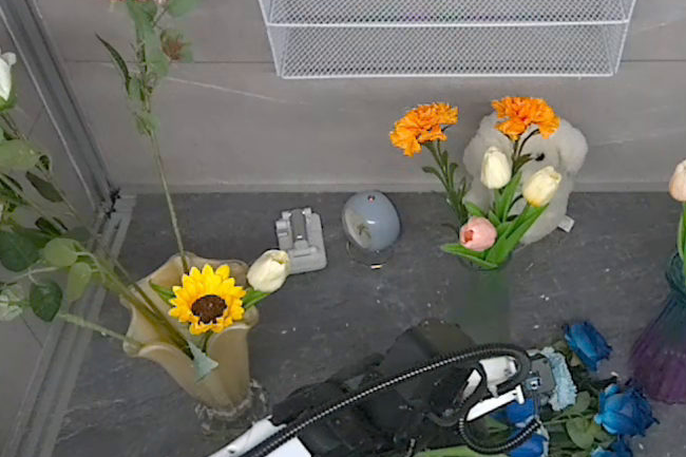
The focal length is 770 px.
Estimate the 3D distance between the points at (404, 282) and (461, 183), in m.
0.28
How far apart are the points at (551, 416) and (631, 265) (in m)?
0.33
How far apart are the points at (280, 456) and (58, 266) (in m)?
0.27
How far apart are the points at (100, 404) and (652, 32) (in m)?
0.89
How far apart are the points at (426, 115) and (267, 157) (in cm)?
48.2
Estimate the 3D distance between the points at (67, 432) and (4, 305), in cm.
38.3
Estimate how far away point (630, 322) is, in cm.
107.3
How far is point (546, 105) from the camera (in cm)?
82.5
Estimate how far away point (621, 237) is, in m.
1.17
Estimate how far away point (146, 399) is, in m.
1.00
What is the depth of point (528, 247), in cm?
116.0
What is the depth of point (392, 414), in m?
0.58
